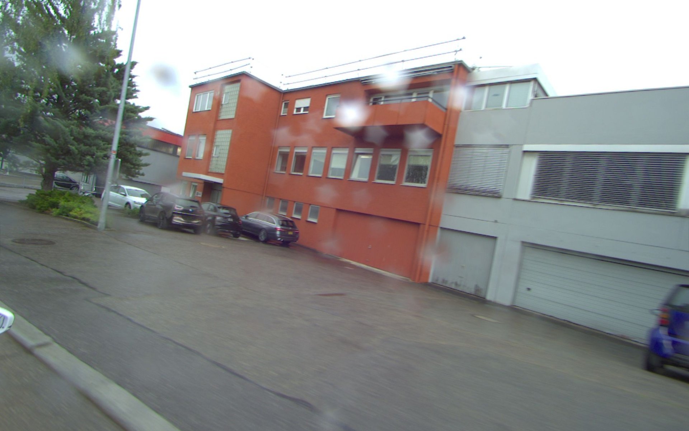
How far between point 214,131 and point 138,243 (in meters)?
16.1

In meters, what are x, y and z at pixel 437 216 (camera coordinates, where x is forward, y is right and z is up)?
(15.88, 4.12, 0.36)

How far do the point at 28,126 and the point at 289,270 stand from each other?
11.6m

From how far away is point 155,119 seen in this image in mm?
15536

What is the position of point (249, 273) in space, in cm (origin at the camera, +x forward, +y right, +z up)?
(796, -218, -104)

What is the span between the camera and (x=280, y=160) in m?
24.4

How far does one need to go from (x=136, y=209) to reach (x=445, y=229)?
50.4 feet

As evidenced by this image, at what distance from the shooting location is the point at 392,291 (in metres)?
10.2

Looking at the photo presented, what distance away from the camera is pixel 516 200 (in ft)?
45.8

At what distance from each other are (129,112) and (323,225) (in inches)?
414

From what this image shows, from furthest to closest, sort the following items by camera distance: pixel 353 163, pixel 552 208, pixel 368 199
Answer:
pixel 353 163 → pixel 368 199 → pixel 552 208

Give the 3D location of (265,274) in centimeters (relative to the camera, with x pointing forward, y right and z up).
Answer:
(807, -184, -109)

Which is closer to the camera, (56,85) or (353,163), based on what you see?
(56,85)

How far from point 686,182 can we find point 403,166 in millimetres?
9894

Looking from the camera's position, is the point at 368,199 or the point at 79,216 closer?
the point at 79,216

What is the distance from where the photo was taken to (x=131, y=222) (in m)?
16.1

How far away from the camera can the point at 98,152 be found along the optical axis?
13.7 m

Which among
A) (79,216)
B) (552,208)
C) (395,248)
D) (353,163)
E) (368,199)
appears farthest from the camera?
(353,163)

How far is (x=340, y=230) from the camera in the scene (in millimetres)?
19500

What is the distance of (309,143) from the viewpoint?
71.5 feet

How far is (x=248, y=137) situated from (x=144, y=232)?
11.9m

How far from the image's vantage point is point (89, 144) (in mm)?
13784

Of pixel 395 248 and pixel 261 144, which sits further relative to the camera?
pixel 261 144
